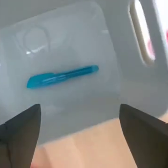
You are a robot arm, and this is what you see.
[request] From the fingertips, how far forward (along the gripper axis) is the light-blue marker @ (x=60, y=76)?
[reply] About 8.1 centimeters.
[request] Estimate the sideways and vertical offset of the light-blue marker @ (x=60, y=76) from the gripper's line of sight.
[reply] 1.9 centimeters to the left and 0.0 centimeters up to line up with the light-blue marker @ (x=60, y=76).
